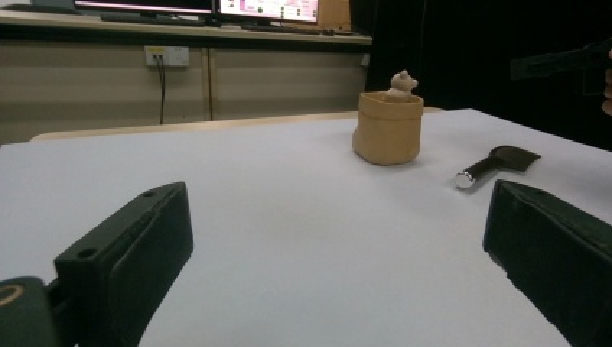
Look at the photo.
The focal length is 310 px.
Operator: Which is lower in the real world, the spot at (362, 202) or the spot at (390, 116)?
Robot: The spot at (362, 202)
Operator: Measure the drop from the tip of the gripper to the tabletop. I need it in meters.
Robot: 0.10 metres
